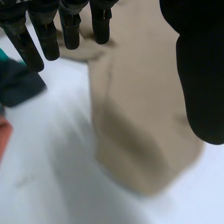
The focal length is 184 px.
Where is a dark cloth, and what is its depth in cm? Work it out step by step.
Position in the image: (20, 86)
Edges: (6, 60), (26, 100)
Span in the image = √((26 − 6)² + (100 − 60)²) = 45 px
Actual span ≈ 8.5 cm
Depth = focal length × actual span ÷ span in the image = 184 × 8.5 ÷ 45 = 34.8 cm
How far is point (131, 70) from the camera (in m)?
0.319
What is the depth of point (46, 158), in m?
0.256
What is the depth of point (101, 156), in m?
0.236
